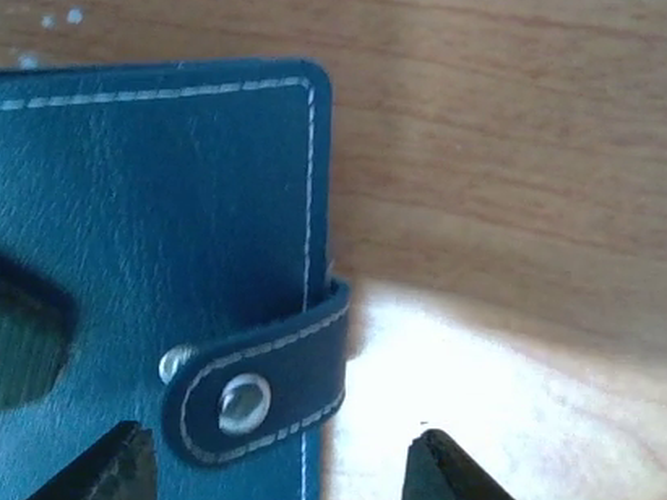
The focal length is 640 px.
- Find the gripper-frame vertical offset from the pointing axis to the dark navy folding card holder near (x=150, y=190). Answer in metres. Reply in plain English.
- The TCP, moving up or down in the end effector's frame to center on the dark navy folding card holder near (x=150, y=190), needs to go 0.035 m up.
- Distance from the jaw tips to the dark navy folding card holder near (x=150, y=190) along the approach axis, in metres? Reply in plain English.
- Along the gripper's pointing direction, the dark navy folding card holder near (x=150, y=190) lies ahead of the fingertips by 0.018 m.
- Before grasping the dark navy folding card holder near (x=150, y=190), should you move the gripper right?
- No.
